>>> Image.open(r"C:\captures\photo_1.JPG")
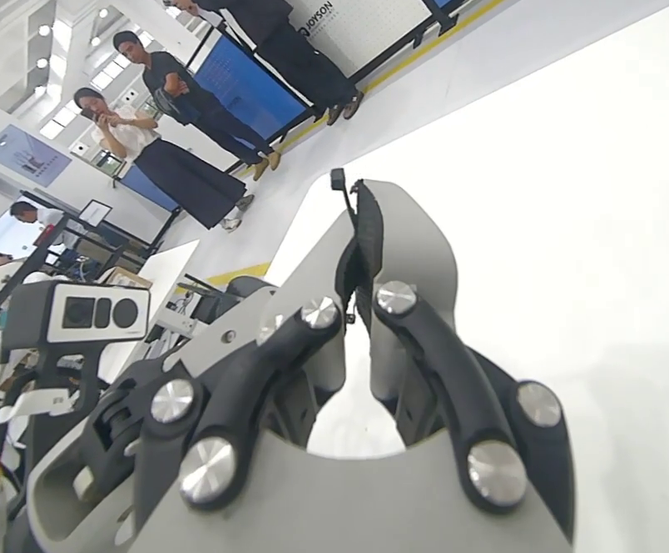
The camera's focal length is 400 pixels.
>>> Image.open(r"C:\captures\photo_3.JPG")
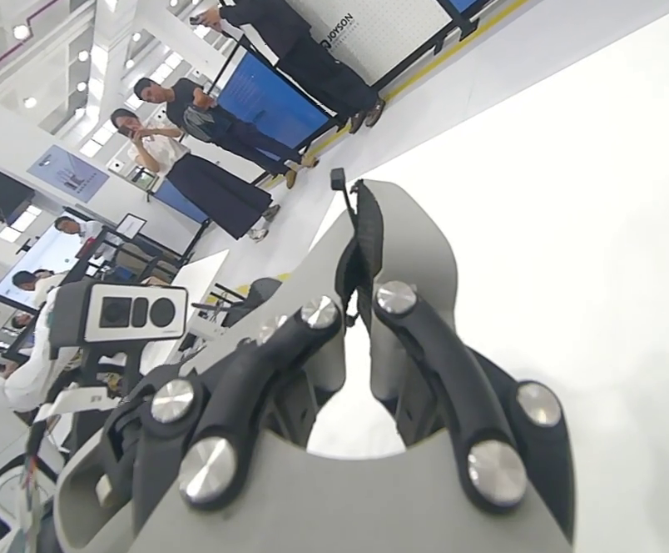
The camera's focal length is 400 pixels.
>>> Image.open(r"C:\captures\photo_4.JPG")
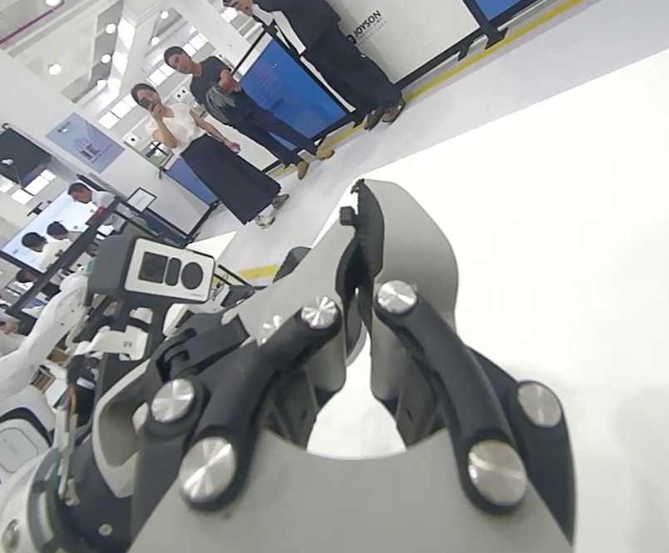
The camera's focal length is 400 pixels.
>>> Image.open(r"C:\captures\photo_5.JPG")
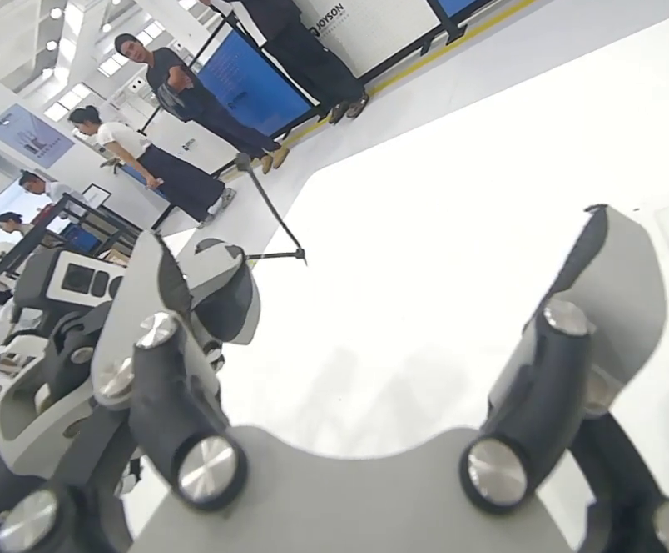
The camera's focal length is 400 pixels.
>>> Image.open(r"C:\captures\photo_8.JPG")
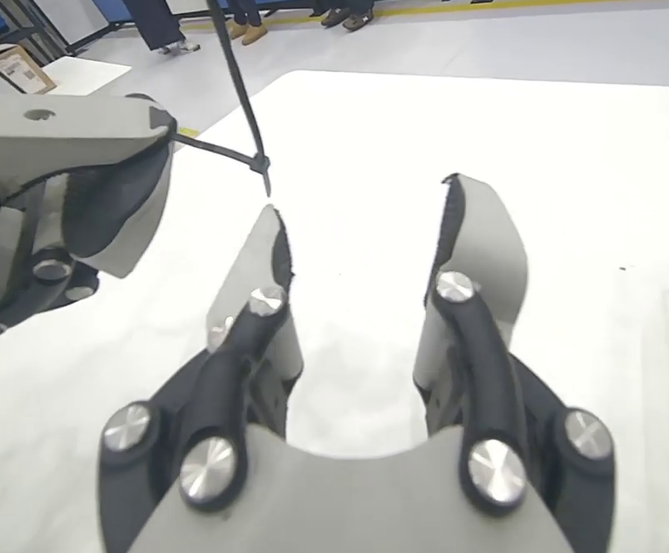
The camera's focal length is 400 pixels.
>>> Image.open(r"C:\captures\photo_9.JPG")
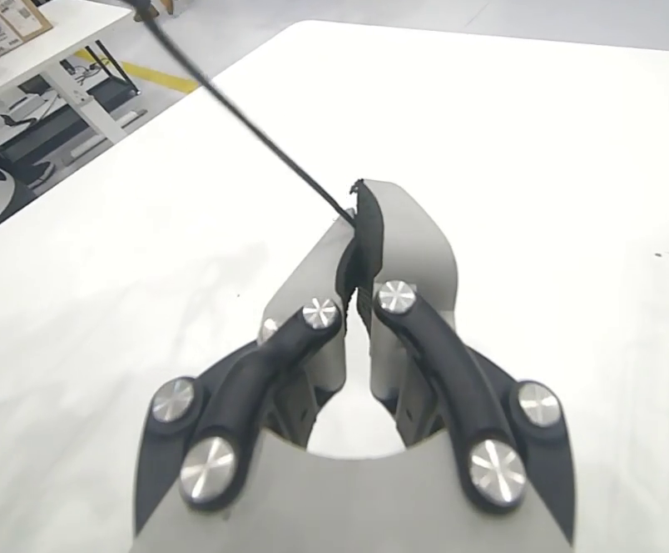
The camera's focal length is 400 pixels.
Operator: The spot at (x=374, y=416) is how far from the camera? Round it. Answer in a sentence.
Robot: The camera sees the spot at (x=374, y=416) at a depth of 0.22 m.
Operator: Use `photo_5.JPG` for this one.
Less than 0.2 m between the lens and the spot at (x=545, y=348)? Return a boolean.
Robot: True
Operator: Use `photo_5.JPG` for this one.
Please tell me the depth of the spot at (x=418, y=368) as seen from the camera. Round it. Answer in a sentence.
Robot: Along the camera's viewing axis, the spot at (x=418, y=368) is 0.31 m out.
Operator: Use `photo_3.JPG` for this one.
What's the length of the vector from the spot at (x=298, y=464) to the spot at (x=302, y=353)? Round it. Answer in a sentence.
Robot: distance from the spot at (x=298, y=464) to the spot at (x=302, y=353) is roughly 0.02 m
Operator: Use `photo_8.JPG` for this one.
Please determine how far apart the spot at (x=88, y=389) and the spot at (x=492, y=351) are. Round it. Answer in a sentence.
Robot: The direct distance between the spot at (x=88, y=389) and the spot at (x=492, y=351) works out to 0.35 m.
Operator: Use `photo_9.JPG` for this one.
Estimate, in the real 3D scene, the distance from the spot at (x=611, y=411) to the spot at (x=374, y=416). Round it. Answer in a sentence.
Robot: The vector from the spot at (x=611, y=411) to the spot at (x=374, y=416) has a length of 0.12 m.
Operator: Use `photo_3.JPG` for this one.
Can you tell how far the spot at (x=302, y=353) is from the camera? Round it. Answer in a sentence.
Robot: Measured from the camera, the spot at (x=302, y=353) is 0.09 m away.
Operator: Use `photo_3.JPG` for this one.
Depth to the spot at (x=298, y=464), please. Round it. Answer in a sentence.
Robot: Seen from the camera, the spot at (x=298, y=464) lies at a depth of 0.07 m.
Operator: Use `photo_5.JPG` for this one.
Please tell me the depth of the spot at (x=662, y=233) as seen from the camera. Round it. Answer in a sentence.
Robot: The spot at (x=662, y=233) sits 0.22 m from the camera.
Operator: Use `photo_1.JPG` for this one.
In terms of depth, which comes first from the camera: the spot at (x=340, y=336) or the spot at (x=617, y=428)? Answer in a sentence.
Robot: Of the spot at (x=340, y=336) and the spot at (x=617, y=428), the camera is closer to the spot at (x=340, y=336).
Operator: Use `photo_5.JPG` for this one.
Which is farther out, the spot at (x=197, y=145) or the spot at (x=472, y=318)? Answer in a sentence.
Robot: From the camera's viewpoint, the farther of the spot at (x=197, y=145) and the spot at (x=472, y=318) is the spot at (x=197, y=145).
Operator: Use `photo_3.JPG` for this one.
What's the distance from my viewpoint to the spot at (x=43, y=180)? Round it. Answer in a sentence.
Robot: The estimated depth of the spot at (x=43, y=180) from the camera is 4.35 m.
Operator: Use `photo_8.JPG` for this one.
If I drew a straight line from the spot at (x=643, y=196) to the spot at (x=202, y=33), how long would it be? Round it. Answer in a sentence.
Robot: The distance from the spot at (x=643, y=196) to the spot at (x=202, y=33) is 3.98 m.
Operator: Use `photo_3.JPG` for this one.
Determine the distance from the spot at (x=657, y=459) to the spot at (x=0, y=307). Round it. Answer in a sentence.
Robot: The distance separating the spot at (x=657, y=459) and the spot at (x=0, y=307) is roughly 5.71 m.
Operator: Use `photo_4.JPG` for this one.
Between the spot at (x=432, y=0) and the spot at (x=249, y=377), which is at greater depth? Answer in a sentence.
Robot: As for the spot at (x=432, y=0) and the spot at (x=249, y=377), the farther away is the spot at (x=432, y=0).
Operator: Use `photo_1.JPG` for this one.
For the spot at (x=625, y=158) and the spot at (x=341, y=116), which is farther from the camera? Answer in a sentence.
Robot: Looking at the spot at (x=625, y=158) and the spot at (x=341, y=116), the one further back is the spot at (x=341, y=116).
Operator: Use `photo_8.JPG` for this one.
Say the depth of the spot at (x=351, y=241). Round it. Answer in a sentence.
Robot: The estimated depth of the spot at (x=351, y=241) from the camera is 0.33 m.
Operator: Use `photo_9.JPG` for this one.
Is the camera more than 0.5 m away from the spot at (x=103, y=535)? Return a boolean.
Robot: False
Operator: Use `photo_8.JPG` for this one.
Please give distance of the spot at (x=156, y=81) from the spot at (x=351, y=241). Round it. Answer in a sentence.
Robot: The real-world distance between the spot at (x=156, y=81) and the spot at (x=351, y=241) is approximately 3.25 m.
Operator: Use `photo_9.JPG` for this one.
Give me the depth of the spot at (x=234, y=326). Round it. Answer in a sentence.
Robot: Along the camera's viewing axis, the spot at (x=234, y=326) is 0.28 m out.
